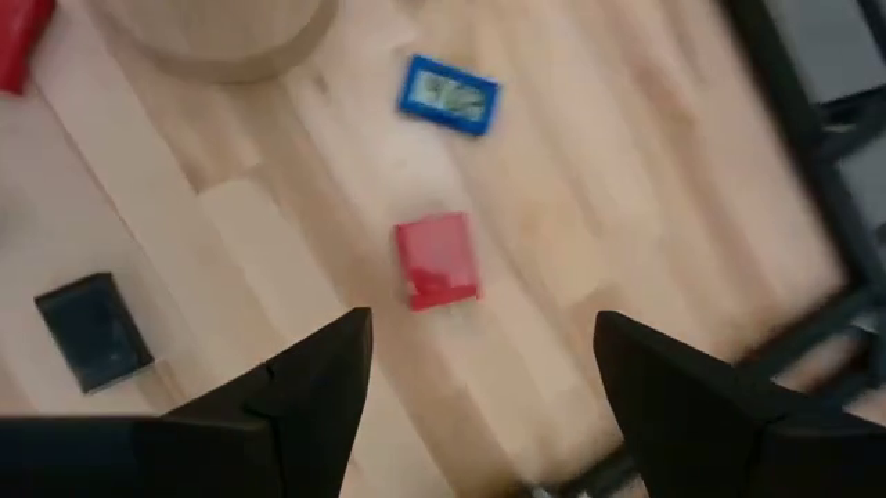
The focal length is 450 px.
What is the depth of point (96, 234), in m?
0.266
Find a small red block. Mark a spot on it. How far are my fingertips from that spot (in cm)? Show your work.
Where the fingertips would meet: pixel (487, 327), depth ≈ 10.9 cm
Small red block: pixel (439, 260), depth ≈ 27.8 cm
Ahead = object depth - fingertip depth = 27.8 - 10.9 = 16.9 cm
Right of the fingertips ≈ -1.3 cm
Down from the fingertips ≈ -1.2 cm
Distance = sqrt(ahead^2 + right^2 + down^2) = sqrt(16.9^2 + (-1.3)^2 + (-1.2)^2) = 17.0 cm
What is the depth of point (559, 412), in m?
0.319
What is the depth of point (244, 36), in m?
0.252
